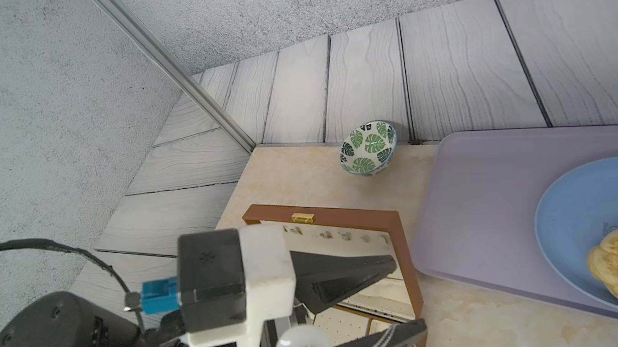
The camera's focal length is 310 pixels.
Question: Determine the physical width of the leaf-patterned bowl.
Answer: 4.1in.

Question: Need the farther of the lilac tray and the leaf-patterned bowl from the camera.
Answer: The leaf-patterned bowl.

